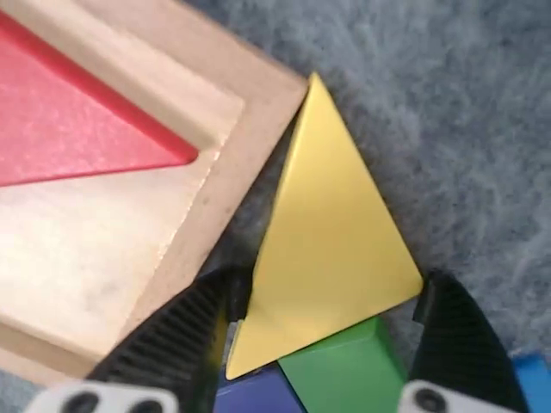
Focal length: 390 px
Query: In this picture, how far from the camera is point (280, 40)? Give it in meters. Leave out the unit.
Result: 0.088
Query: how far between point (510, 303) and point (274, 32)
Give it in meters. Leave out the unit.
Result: 0.103
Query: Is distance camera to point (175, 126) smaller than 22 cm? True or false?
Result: true
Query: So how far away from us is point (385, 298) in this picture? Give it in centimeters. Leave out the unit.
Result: 11.1
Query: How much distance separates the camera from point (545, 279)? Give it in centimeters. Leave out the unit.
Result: 11.4
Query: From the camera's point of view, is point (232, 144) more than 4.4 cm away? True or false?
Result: true
